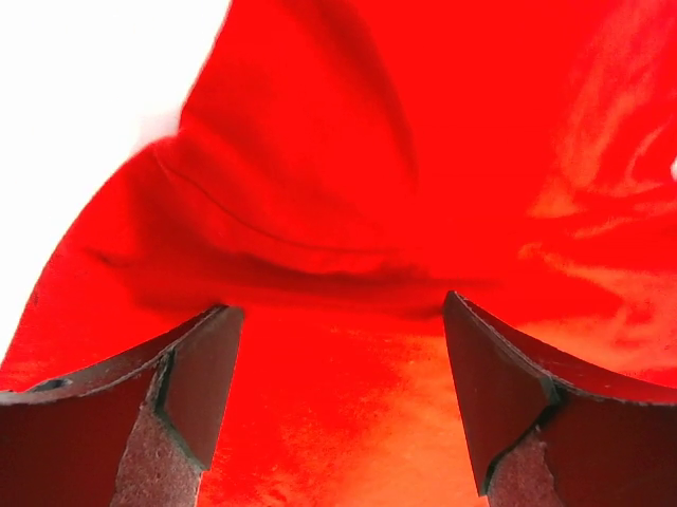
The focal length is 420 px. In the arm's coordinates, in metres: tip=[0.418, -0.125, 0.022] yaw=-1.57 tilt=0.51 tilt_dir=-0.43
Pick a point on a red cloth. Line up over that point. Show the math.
Red cloth: at (374, 157)
Where the gripper would land: (338, 304)
Offset right in the picture ~ 0.012 m
Offset up in the picture ~ 0.053 m
Picture right, in the arm's axes = (cos(yaw), sin(yaw)) = (cos(-1.57), sin(-1.57)) = (0.001, -1.000)
Picture up, in the arm's axes = (-sin(yaw), cos(yaw)) = (1.000, 0.001)
Move = offset right * picture right + offset up * picture up = 0.012 * (0.001, -1.000) + 0.053 * (1.000, 0.001) = (0.053, -0.012) m
Goal = tip + move = (0.418, -0.125) + (0.053, -0.012) = (0.471, -0.137) m
Length of the move = sqrt(0.053**2 + (-0.012)**2) = 0.054 m
Lined up already (within 0.02 m)? 0.054 >= 0.02, so no
